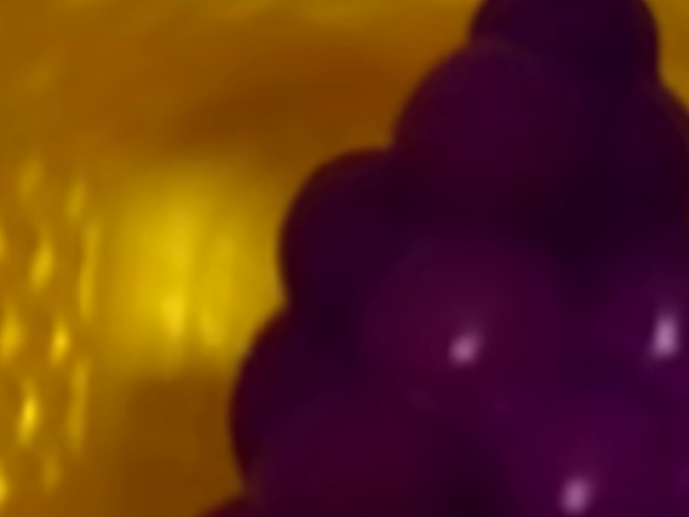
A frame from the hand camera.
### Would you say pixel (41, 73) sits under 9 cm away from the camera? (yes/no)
no

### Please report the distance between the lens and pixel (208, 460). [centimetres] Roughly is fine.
23 cm

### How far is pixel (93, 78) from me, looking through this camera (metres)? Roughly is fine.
0.18 m

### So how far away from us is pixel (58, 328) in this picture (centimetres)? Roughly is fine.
19 cm

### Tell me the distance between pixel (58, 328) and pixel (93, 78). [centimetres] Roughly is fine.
4 cm

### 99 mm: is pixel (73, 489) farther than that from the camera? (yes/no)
yes

